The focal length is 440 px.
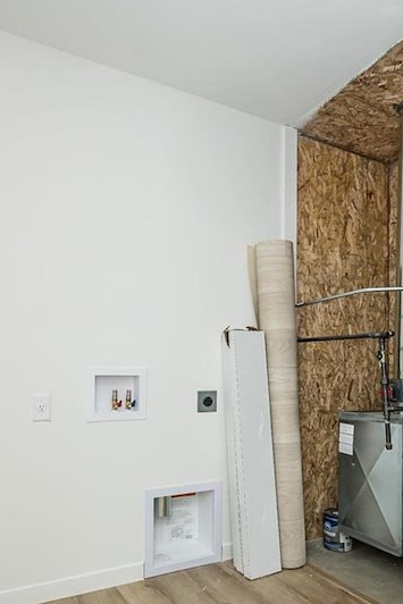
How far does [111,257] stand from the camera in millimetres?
2448

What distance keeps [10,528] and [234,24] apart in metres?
2.60

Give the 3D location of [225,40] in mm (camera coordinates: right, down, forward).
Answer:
(120, -1232, 2459)

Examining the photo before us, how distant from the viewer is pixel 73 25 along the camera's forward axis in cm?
238

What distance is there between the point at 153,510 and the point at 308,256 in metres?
1.90

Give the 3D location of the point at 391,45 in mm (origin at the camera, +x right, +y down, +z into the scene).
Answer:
(948, -1230, 2490)

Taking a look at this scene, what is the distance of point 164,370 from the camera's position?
8.12 ft

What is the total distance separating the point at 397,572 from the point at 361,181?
2608 millimetres

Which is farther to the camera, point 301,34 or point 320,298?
point 320,298

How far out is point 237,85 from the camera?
9.13 ft

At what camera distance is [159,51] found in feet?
8.31

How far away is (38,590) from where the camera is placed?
1935 mm

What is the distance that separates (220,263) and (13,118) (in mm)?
1271

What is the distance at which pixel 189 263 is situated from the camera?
2.66 meters

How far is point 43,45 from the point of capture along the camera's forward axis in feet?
8.18

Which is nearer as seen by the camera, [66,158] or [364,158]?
[66,158]

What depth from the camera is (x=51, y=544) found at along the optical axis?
6.63ft

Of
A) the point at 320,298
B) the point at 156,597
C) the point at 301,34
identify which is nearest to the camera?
the point at 156,597

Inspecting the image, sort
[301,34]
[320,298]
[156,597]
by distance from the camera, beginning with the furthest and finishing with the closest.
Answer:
[320,298]
[301,34]
[156,597]

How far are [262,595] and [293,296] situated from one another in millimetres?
1692

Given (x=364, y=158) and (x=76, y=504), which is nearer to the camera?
(x=76, y=504)

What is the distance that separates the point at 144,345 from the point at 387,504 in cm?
163

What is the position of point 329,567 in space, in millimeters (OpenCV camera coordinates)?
(749, 1543, 2324)
